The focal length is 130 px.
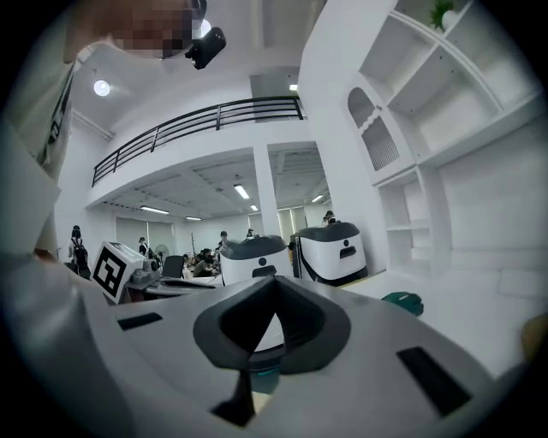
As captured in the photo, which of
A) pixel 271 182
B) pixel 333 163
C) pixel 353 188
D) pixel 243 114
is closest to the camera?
pixel 353 188

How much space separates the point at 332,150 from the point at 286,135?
867mm

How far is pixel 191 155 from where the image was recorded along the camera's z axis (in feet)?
6.061

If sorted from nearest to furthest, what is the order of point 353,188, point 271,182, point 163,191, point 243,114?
1. point 353,188
2. point 271,182
3. point 243,114
4. point 163,191

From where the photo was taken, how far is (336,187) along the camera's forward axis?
1569 mm

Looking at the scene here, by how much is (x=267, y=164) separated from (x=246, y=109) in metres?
1.631

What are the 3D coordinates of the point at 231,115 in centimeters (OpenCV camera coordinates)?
(-89.9, -206.3, 224.0)

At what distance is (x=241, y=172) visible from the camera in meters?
3.086

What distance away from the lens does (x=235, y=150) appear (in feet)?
6.246

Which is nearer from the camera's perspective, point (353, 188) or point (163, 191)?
point (353, 188)

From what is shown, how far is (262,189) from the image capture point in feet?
5.959

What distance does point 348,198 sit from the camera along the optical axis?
1303 millimetres

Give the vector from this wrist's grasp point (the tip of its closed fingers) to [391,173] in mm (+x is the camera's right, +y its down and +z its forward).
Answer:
(572, -249, 375)

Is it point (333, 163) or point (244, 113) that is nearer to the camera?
point (333, 163)

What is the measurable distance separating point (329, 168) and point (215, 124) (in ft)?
7.699

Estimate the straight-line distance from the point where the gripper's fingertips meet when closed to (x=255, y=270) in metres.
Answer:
0.791

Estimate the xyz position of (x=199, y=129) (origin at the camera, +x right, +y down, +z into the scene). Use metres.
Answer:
(-1.527, -1.703, 2.120)

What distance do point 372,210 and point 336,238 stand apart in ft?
1.367

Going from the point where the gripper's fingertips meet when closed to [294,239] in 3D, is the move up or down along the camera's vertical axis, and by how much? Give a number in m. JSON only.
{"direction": "down", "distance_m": 0.210}

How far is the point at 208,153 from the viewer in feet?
6.083

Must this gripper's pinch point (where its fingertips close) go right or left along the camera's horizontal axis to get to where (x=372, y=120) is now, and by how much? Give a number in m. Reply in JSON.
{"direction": "right", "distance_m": 0.533}

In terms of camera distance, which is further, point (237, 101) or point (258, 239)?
point (237, 101)

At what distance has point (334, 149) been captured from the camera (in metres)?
1.409

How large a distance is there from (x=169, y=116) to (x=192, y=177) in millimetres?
1932

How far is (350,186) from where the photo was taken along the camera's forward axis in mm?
1233

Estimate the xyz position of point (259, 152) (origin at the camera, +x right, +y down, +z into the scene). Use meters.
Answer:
(-0.229, -0.946, 1.883)

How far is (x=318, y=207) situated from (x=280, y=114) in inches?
173.39
